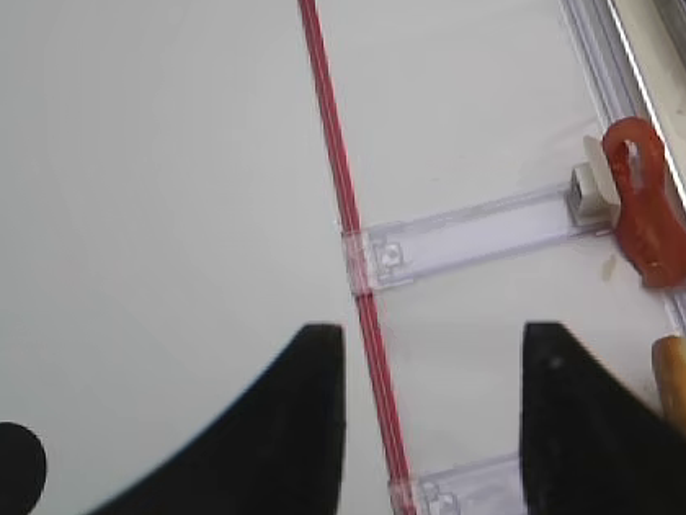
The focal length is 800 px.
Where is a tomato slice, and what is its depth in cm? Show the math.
Pixel: (652, 237)
Edges: (619, 122), (667, 287)
Apparent size = √((667 - 619)² + (287 - 122)²) = 172 px
Real size ≈ 9.0 cm
Distance = focal length × real size / apparent size = 800 × 9.0 / 172 = 41.9 cm
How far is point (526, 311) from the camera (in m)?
0.44
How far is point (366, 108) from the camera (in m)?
0.50
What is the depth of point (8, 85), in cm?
54.0
